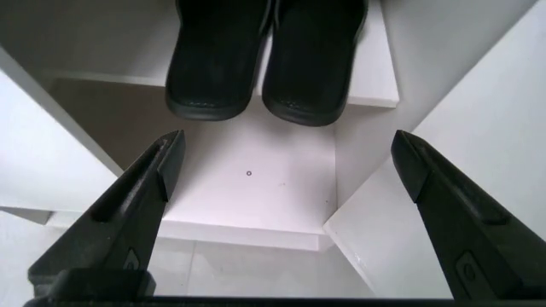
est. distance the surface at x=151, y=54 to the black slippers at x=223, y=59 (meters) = 0.066
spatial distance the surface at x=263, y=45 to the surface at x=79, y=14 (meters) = 0.189
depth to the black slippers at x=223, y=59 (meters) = 0.235
